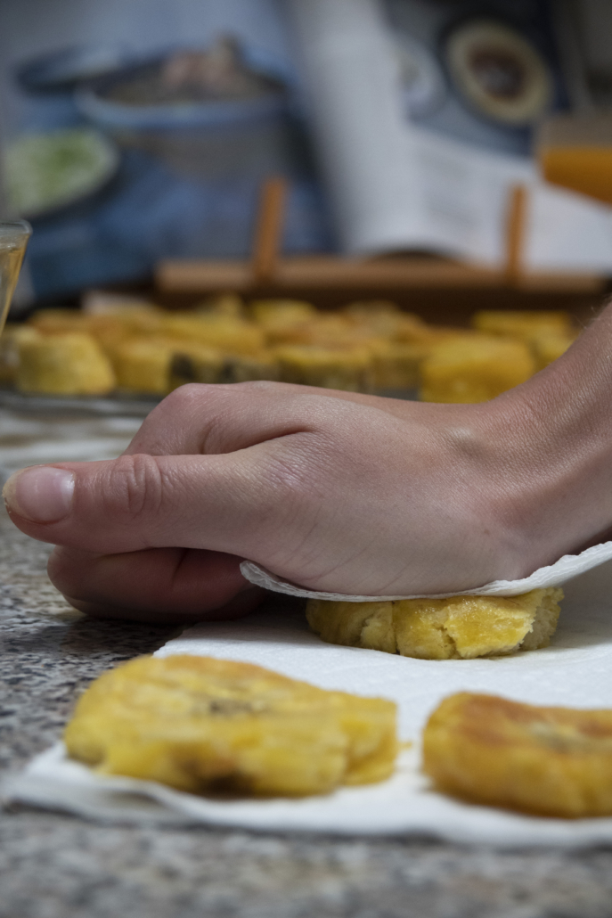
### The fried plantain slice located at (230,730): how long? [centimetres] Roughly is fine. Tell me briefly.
Probably 7 centimeters.

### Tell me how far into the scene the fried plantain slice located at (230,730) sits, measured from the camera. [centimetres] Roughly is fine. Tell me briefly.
Looks like 35 centimeters.

